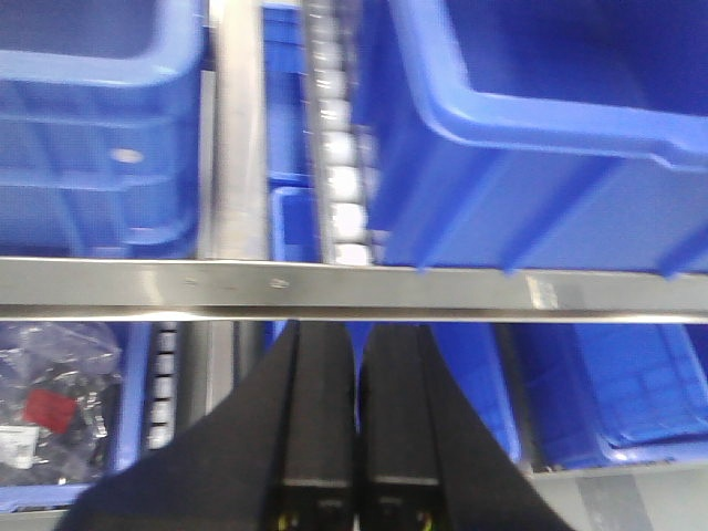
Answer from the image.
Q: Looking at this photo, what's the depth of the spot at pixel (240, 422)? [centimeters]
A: 8.2 cm.
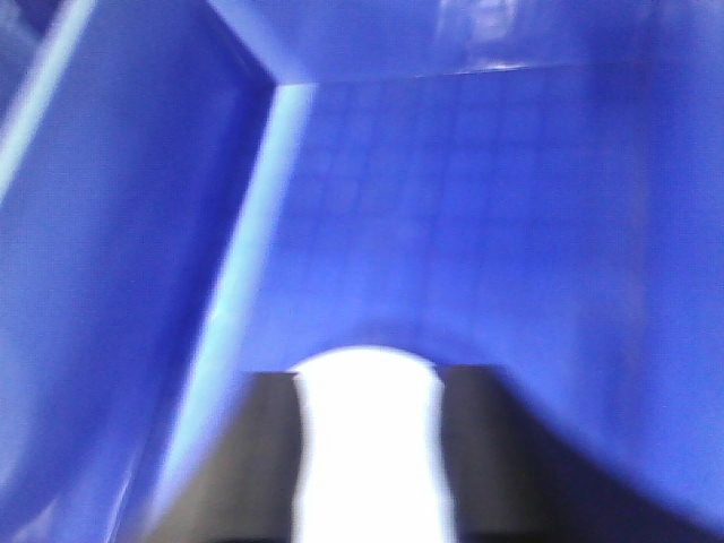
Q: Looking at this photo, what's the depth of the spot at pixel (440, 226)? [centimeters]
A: 38.5 cm.
